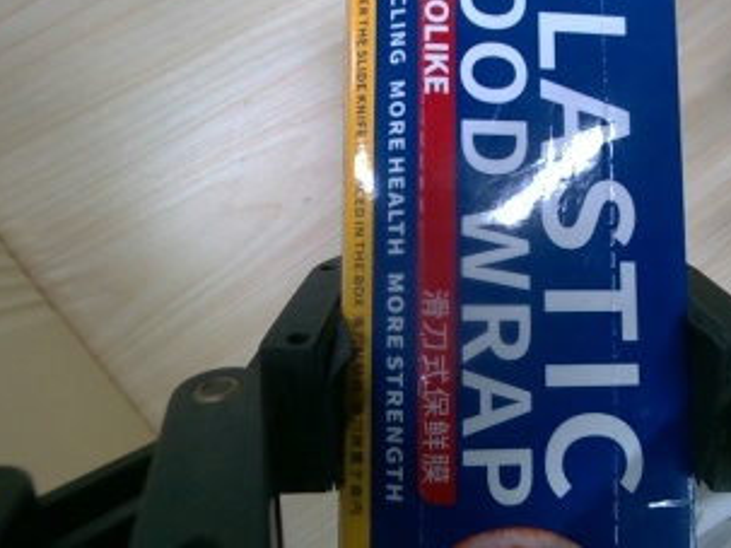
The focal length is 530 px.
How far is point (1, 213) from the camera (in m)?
0.230
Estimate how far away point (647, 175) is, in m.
0.085
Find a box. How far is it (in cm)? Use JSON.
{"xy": [515, 276], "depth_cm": 8.2}
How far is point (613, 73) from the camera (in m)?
0.086
